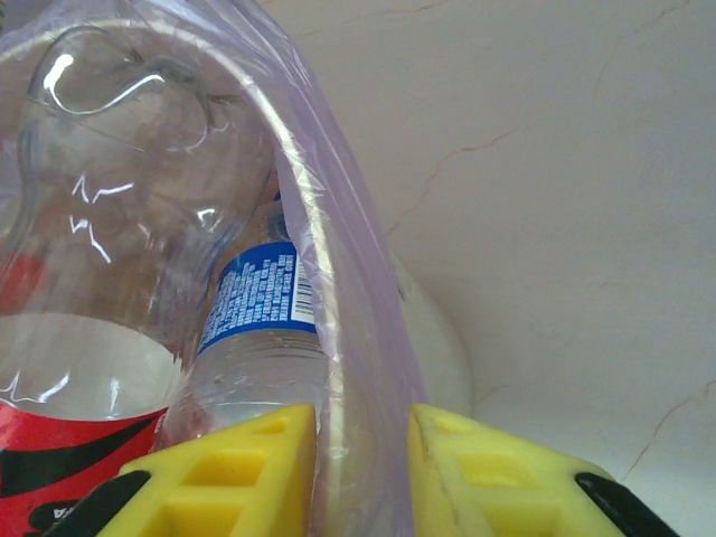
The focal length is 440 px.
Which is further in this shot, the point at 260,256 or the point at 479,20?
the point at 479,20

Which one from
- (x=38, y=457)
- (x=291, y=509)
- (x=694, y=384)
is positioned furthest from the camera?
(x=694, y=384)

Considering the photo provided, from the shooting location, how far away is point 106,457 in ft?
0.449

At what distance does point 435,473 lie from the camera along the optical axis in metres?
0.065

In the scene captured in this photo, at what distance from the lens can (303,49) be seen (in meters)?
0.504

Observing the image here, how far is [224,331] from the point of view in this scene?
0.453 feet

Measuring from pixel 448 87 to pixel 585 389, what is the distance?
0.293m

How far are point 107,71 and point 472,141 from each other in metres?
0.326

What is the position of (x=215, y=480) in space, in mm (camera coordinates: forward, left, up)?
(73, 23, -35)

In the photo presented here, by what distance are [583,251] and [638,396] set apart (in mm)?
113

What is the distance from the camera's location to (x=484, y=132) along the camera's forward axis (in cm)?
39.8

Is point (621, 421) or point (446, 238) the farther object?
point (446, 238)

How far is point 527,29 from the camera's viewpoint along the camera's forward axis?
0.403 metres

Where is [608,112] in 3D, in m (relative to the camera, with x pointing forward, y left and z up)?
(0.360, -0.208, 0.129)

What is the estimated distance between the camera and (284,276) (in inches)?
5.58

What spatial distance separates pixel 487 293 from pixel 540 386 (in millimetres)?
83

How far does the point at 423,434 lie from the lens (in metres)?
0.077
